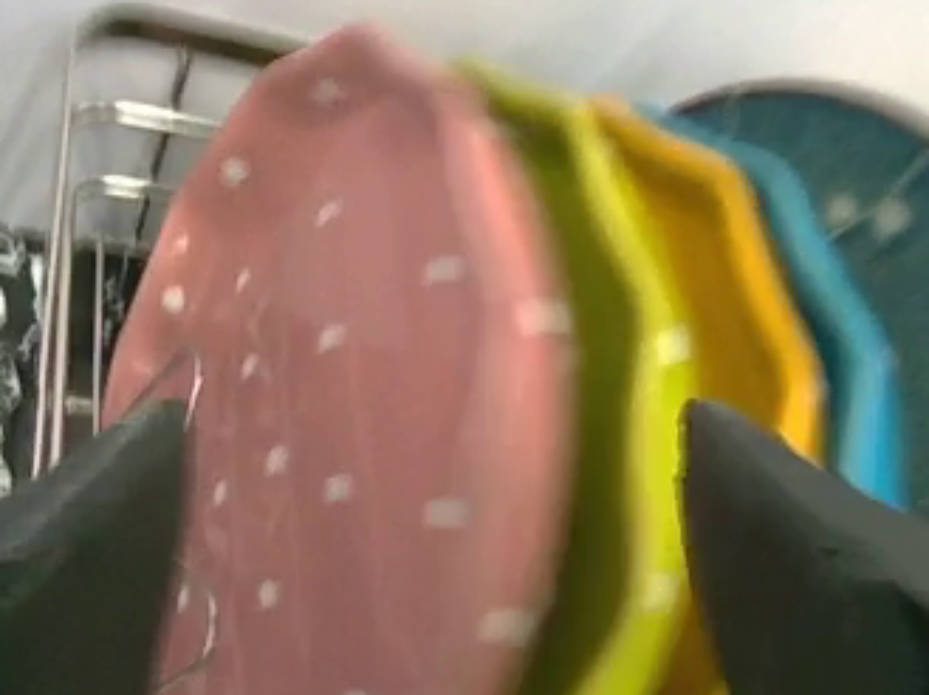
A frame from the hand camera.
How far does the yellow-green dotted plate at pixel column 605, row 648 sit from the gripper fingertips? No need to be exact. Around 6 centimetres.
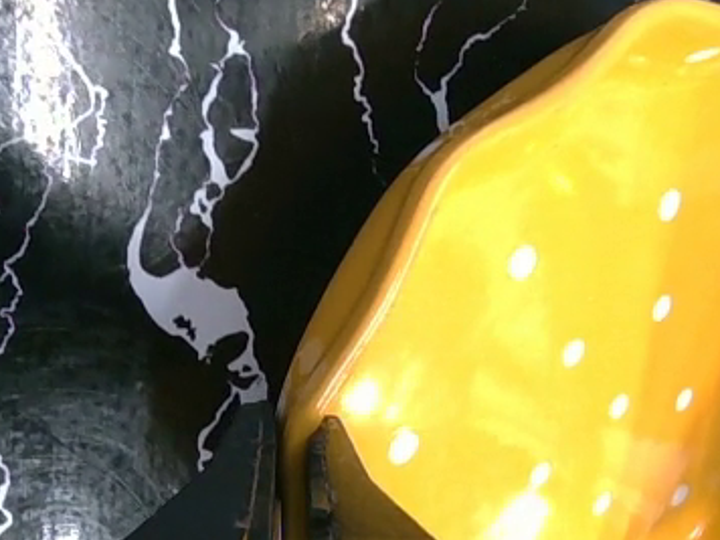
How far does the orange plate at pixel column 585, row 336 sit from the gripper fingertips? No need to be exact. Around 9 centimetres.
